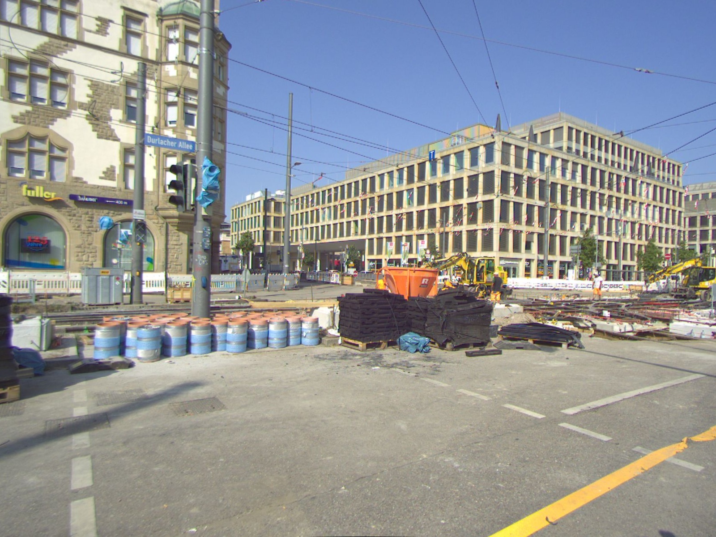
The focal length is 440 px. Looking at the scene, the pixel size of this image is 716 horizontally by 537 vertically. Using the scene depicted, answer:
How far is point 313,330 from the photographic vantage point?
857cm

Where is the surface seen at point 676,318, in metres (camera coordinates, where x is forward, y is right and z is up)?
(15.03, 11.03, -1.67)

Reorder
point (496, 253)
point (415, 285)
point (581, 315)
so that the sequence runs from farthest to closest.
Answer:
1. point (496, 253)
2. point (581, 315)
3. point (415, 285)

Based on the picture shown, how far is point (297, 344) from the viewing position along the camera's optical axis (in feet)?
27.0

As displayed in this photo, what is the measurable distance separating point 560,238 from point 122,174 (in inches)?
2420

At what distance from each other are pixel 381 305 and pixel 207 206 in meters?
3.71

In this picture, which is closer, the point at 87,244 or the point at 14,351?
the point at 14,351

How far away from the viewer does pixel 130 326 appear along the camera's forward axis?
6.83 metres

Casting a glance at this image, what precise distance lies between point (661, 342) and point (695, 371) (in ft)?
8.91

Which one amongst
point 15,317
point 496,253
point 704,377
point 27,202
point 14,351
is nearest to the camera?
point 14,351

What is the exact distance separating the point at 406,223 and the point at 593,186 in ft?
102

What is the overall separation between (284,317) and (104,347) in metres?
2.91

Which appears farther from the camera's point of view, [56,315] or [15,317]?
[56,315]

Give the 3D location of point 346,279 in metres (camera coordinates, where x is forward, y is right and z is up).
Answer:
(41.65, -1.09, -1.04)

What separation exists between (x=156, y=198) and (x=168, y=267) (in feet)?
12.7

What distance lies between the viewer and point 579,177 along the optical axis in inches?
2758

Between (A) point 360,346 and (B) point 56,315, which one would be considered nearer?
(A) point 360,346

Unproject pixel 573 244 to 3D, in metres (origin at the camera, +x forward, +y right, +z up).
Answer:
(52.44, 25.97, 2.81)

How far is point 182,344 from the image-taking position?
7.40m

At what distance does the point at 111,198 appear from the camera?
949 inches

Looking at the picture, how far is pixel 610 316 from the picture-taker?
14.6 m

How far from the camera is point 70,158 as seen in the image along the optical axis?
23.3m

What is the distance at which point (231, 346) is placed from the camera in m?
7.51
